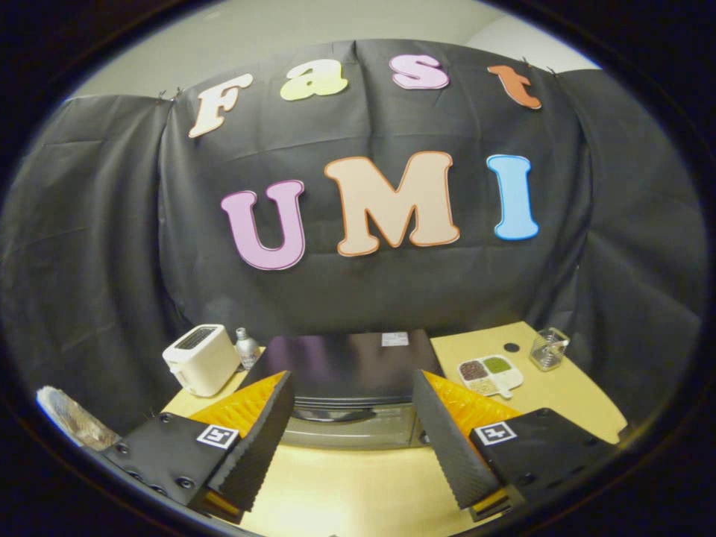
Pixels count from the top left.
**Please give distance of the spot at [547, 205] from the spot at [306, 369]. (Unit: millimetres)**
~873 mm

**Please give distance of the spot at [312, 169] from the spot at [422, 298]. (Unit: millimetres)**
~549 mm

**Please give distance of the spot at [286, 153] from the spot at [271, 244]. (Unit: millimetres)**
~329 mm

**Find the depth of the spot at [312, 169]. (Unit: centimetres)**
64.5 cm.

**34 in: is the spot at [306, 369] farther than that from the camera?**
no

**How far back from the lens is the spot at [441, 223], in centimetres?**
I'd estimate 66.1 cm.

